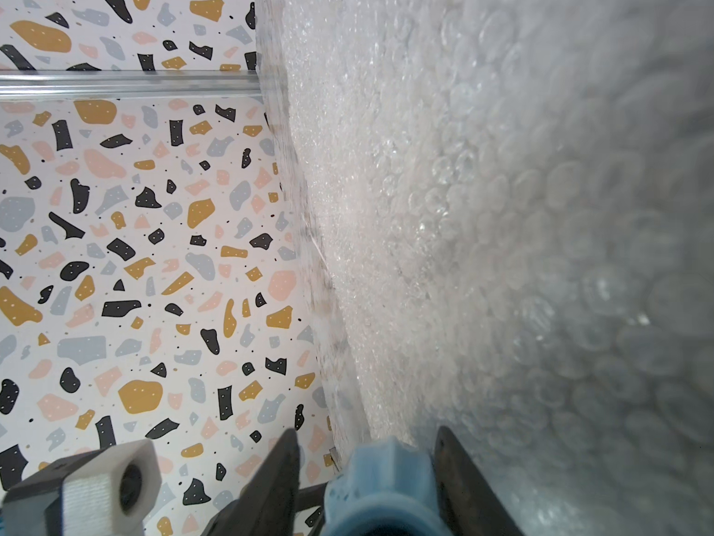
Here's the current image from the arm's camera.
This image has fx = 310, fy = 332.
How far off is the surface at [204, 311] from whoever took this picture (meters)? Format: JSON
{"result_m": 0.598}
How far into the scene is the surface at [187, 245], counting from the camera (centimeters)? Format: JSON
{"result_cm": 61.0}
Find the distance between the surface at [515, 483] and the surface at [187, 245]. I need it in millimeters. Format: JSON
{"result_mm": 641}
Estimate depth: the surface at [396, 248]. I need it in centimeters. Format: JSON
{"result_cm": 16.3}
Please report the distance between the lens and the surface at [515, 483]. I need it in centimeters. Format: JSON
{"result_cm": 10.7}
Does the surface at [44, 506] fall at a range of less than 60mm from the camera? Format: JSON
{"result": false}
